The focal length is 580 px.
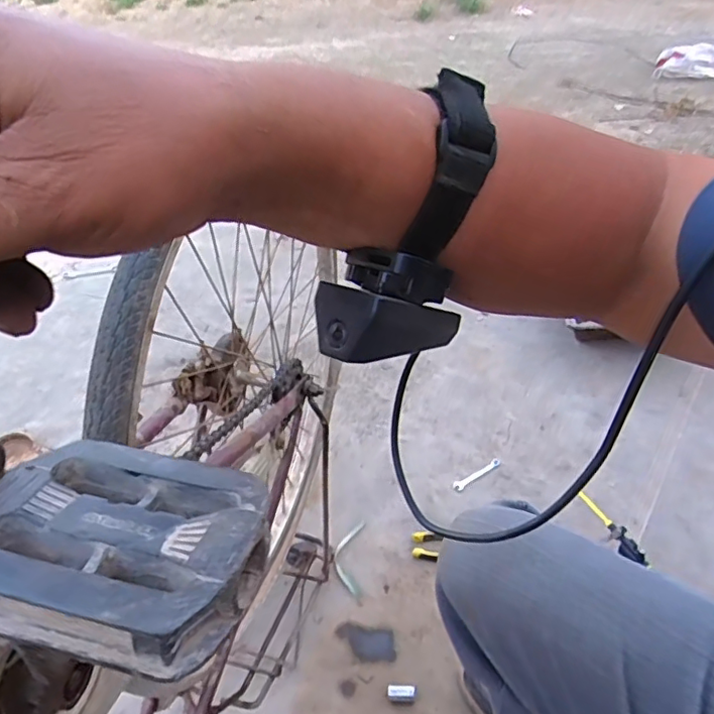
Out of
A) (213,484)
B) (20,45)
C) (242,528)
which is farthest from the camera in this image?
(213,484)

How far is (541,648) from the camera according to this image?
47.5 cm

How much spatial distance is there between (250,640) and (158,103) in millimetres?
928

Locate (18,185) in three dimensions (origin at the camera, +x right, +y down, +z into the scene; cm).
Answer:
(-8.4, -4.3, 14.3)

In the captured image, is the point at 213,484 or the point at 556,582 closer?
the point at 213,484

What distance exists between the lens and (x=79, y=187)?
0.148 meters

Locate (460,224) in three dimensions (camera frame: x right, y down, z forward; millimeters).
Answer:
(42, -54, 236)

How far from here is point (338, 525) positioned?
1013mm

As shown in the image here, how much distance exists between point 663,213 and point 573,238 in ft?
0.131

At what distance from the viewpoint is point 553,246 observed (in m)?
0.255

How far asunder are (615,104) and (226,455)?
2.431m

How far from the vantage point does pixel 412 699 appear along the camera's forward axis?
84.8 centimetres

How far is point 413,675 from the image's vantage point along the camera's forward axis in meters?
0.889

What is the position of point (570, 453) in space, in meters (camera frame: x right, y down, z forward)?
(0.431, 0.194, 1.162)

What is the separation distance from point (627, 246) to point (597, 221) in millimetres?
20

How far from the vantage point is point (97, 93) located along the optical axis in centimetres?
14.7

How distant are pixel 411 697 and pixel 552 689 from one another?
0.443 meters

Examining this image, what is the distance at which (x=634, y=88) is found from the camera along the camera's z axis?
2399 millimetres

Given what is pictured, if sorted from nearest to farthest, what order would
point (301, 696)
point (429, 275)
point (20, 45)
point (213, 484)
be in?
point (20, 45) → point (213, 484) → point (429, 275) → point (301, 696)

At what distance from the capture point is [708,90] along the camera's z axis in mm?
2152

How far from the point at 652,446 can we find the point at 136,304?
3.214 feet

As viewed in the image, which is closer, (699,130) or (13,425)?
(13,425)

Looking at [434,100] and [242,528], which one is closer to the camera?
[242,528]
